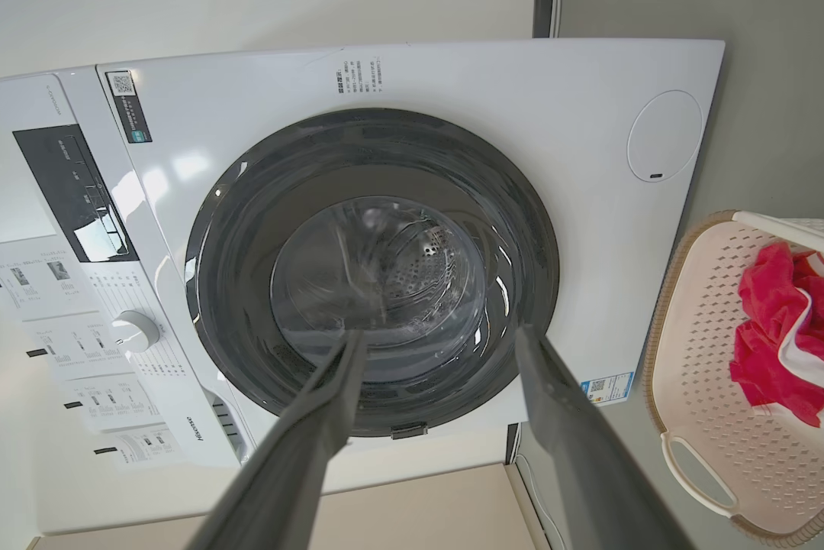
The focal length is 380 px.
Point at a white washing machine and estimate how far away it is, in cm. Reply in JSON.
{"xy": [422, 193], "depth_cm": 45.1}
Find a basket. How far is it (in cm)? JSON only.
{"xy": [794, 480], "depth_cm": 38.0}
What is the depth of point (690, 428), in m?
0.46
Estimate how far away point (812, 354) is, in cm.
31.7
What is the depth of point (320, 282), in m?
0.54
